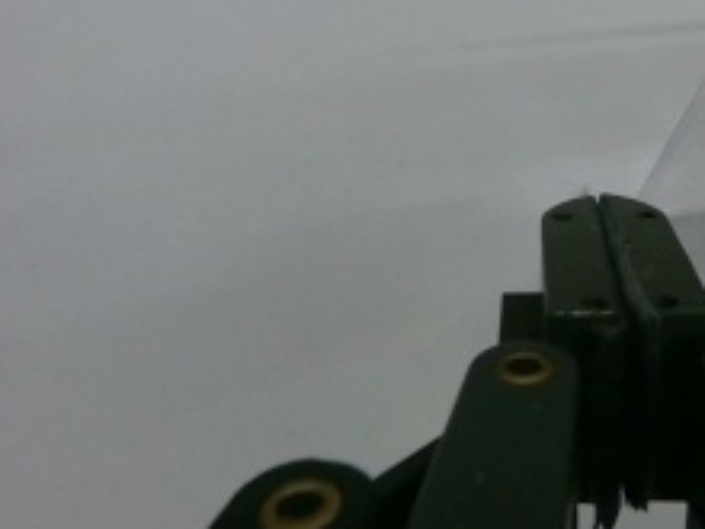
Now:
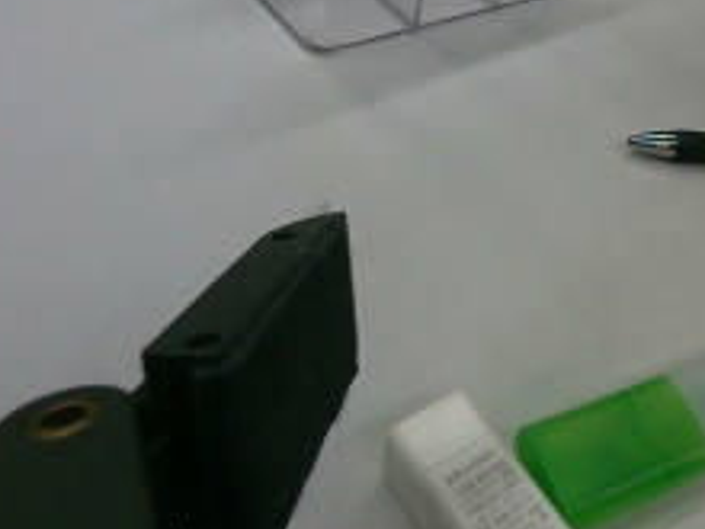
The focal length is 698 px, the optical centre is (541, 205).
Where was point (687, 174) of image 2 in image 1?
out of view
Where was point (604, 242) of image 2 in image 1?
out of view
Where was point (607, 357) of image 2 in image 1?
out of view
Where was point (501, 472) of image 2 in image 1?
out of view
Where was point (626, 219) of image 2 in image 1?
out of view
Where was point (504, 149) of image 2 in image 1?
out of view
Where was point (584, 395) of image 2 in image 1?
out of view
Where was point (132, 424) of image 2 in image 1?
on the gripper
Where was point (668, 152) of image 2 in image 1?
out of view
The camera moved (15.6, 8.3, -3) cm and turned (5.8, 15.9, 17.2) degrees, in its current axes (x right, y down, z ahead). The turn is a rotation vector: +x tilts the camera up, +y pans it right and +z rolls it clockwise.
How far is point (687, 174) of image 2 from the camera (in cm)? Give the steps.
Match in image 1: out of view, so can't triangulate
Estimated depth ≈ 24.9 cm
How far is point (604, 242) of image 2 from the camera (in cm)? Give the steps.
Match in image 1: out of view, so can't triangulate
Estimated depth ≈ 21.6 cm
